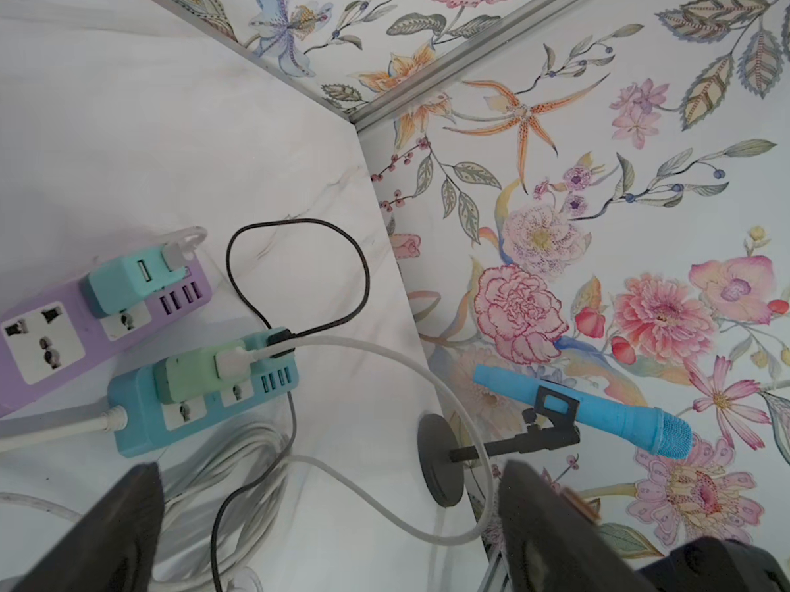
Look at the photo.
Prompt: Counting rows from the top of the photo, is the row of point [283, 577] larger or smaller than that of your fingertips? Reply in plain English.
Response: The row number is larger for point [283, 577].

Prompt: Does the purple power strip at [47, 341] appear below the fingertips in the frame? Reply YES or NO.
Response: NO.

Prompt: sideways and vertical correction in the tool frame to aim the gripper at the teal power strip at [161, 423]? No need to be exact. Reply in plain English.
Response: The alignment correction needed for the teal power strip at [161, 423] in the gripper's own frame is 11 cm to the left and 13 cm down.

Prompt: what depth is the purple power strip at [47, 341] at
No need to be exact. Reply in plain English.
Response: The camera depth at the purple power strip at [47, 341] is 24 cm.

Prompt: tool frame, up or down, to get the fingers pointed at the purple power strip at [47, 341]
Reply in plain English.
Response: To aim directly at the purple power strip at [47, 341], the end effector must shift, in its own frame, down.

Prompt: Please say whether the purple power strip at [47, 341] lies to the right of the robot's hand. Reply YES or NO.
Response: NO.

